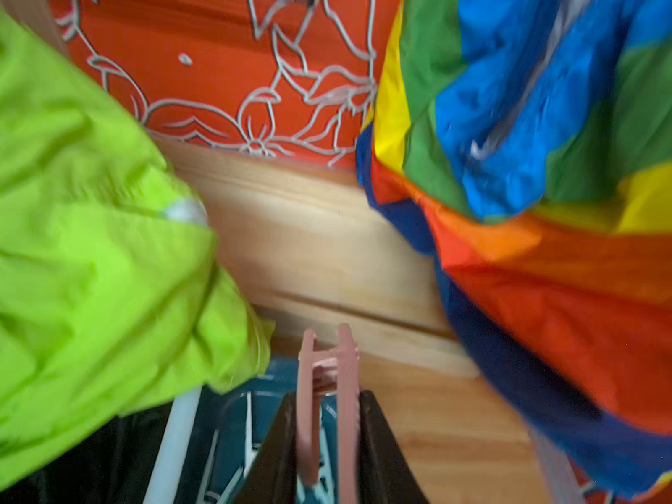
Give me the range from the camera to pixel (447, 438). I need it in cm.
32.6cm from the camera.
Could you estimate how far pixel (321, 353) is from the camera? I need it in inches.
Close to 3.8in.
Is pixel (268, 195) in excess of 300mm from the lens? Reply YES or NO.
YES
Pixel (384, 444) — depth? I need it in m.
It's about 0.071m away.
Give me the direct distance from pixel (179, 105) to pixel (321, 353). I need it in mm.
I'd say 595mm.
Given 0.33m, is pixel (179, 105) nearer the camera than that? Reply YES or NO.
NO
